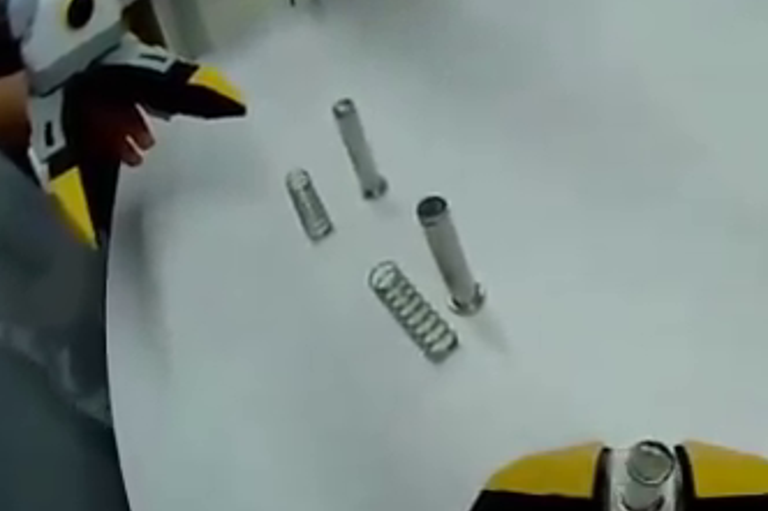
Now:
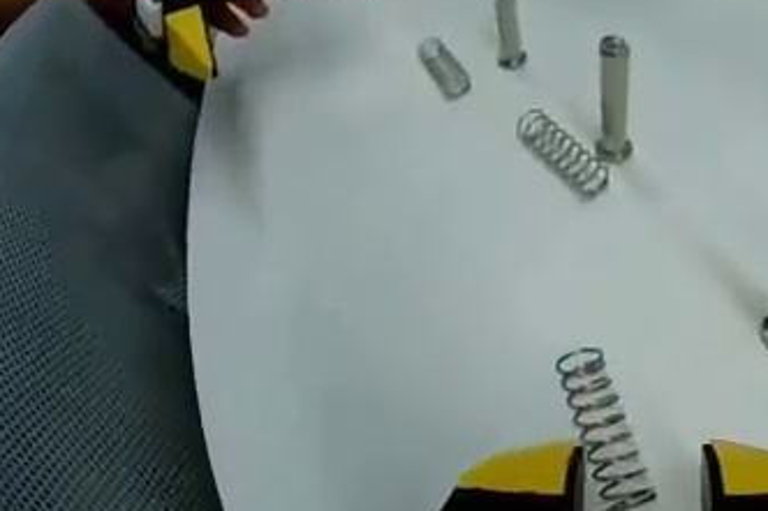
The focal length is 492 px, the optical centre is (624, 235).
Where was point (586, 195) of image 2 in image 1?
[437, 356]
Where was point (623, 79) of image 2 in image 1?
[452, 242]
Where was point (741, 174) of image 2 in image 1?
[601, 314]
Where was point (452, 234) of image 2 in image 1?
[320, 403]
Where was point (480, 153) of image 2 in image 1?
[342, 308]
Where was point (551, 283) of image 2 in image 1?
[409, 456]
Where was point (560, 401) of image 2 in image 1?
out of view
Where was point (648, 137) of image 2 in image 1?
[505, 277]
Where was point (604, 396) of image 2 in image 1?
out of view
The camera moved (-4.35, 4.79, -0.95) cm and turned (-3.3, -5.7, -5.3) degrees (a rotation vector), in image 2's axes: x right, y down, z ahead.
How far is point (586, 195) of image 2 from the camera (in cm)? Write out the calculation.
Same point in image 1: (437, 356)
Lens distortion: too large to triangulate
Estimated depth ≈ 20.3 cm
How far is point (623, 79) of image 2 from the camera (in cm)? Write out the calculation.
Same point in image 1: (452, 242)
Lens distortion: small
Corrected for the turn = (452, 242) rotated by (3.3, 5.7, 5.3) degrees = (506, 201)
Shift in y = 201 − 79 = 122 px
Pixels from centre = 201 − 235 = -34 px
Depth = (focal length × move down − pixels from centre × move ahead) / shift = (492 × 4.79 − (-34) × (-0.95)) / 122 = (2356.68 − 32.3) / 122 = 2324.38 / 122 = 19.1 cm
